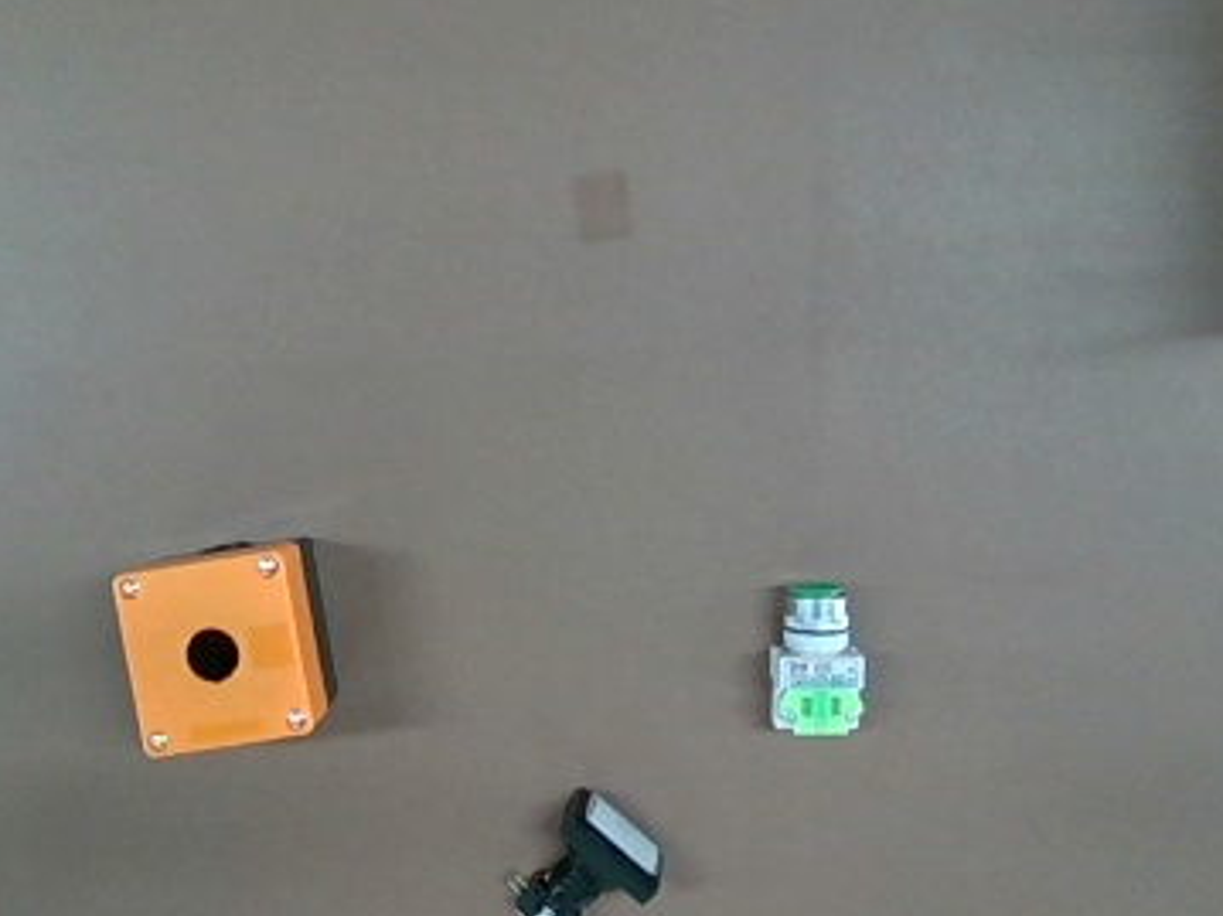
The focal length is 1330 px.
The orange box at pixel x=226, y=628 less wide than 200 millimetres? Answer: Yes.
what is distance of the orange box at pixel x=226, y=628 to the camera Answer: 0.534 metres.
